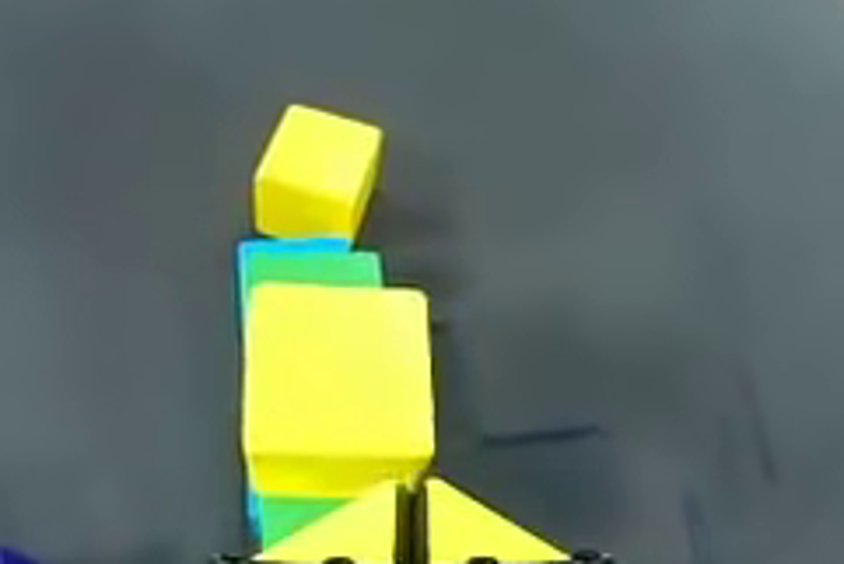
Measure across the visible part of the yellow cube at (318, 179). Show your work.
Real span ≈ 3.3 cm
Edges: (261, 164), (369, 194)
Span in the image = √((369 - 261)² + (194 - 164)²) = 112 px
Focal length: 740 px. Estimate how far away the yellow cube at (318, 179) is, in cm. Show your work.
Depth = focal length × real span / span in the image = 740 × 3.3 / 112 = 21.8 cm
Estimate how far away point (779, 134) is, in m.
0.303
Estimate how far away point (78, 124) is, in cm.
23.9
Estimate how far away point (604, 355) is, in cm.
22.8
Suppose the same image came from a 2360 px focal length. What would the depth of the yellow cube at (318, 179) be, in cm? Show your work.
Depth = focal length × real span / span in the image = 2360 × 3.3 / 112 = 69.5 cm
